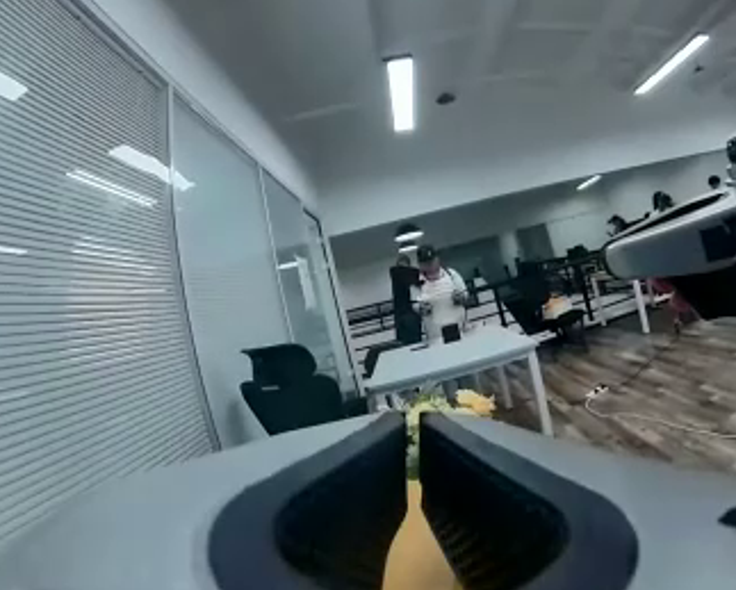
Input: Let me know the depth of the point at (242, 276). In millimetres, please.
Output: 1882 millimetres
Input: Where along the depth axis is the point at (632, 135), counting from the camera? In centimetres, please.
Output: 394.6 centimetres
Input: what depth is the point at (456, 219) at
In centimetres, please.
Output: 498.3 centimetres
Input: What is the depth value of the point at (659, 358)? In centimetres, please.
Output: 250.9 centimetres
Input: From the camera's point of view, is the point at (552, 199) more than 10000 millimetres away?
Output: No
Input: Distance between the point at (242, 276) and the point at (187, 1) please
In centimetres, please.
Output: 164.3 centimetres
